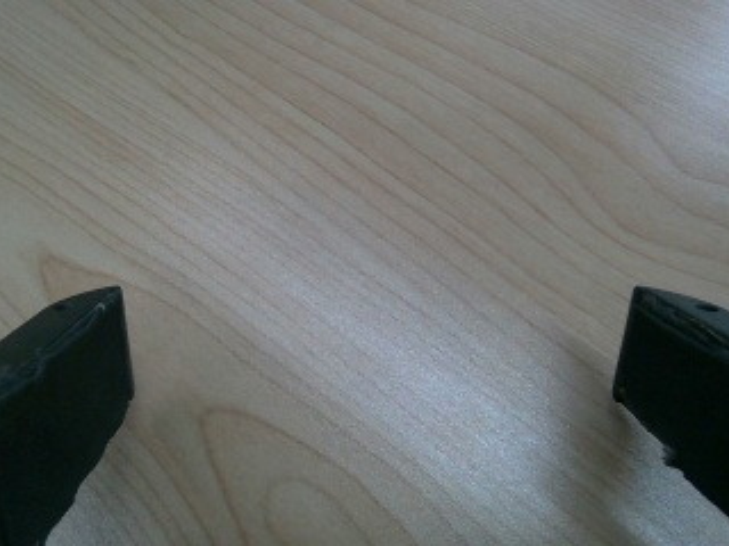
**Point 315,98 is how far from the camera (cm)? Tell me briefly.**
From the lens, point 315,98 is about 14.0cm away.

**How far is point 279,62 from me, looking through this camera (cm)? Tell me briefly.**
The depth of point 279,62 is 14.6cm.

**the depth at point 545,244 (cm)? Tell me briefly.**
Seen from the camera, point 545,244 lies at a depth of 12.0cm.

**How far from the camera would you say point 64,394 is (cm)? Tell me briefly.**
Along the camera's viewing axis, point 64,394 is 6.5cm out.

